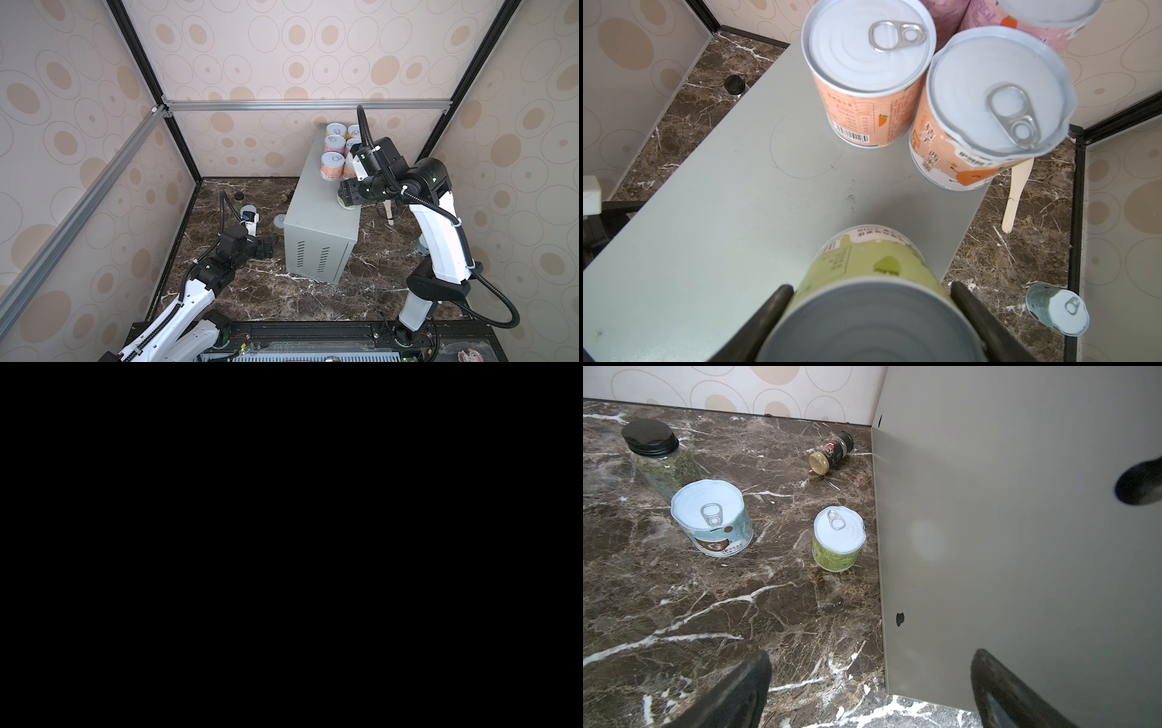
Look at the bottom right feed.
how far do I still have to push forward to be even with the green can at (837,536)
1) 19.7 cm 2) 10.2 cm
1) 19.7 cm
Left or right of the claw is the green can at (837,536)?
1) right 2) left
2) left
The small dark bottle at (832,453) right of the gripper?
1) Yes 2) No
2) No
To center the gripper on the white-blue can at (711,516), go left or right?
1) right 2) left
2) left
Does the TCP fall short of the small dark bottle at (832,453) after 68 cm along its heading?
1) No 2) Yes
1) No
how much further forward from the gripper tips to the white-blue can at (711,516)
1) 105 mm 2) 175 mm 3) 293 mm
2) 175 mm
